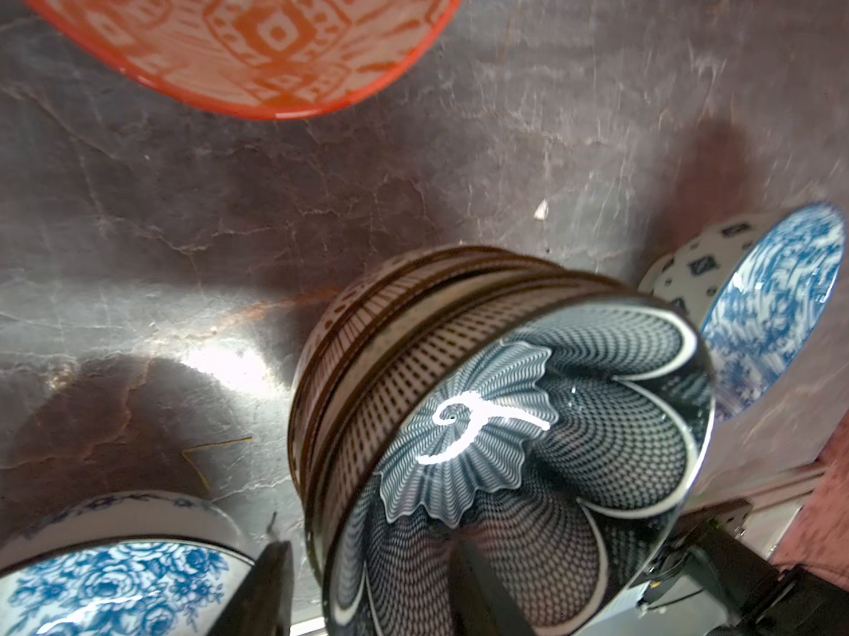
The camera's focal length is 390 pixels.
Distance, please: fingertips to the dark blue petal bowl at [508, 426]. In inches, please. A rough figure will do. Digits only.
3

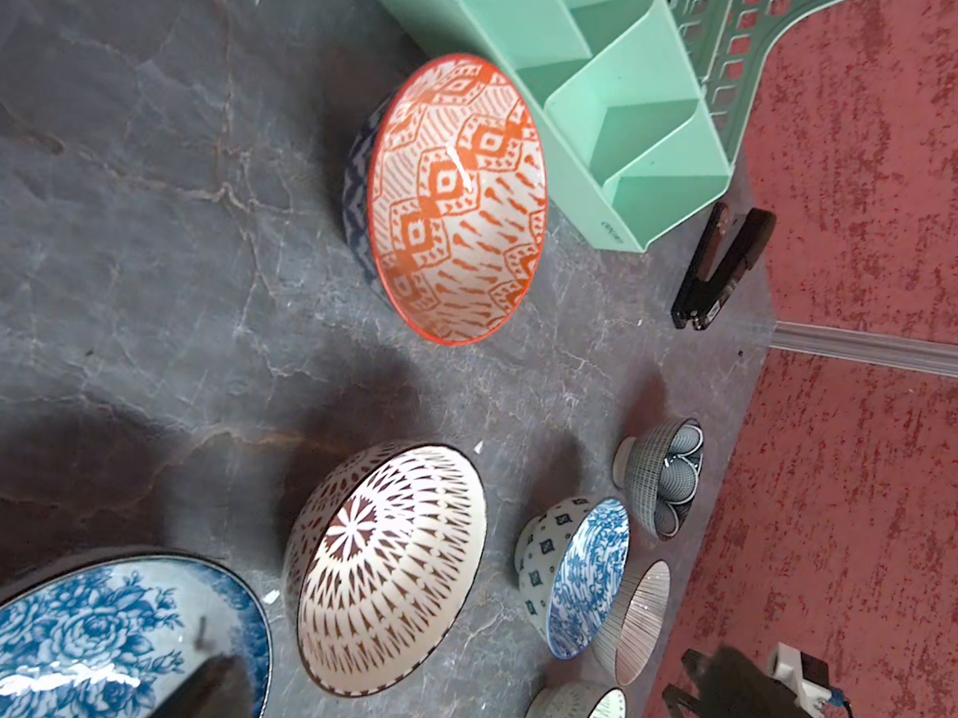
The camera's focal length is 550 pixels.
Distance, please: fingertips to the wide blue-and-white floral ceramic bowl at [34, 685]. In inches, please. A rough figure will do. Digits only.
8

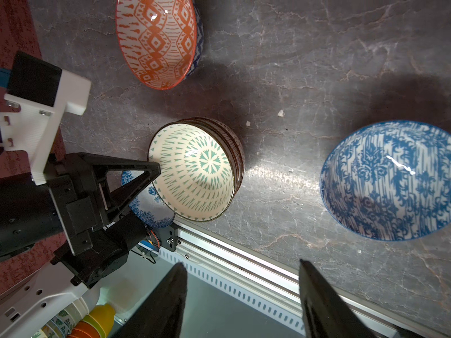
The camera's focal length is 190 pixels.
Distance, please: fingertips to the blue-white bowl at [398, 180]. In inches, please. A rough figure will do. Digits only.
9

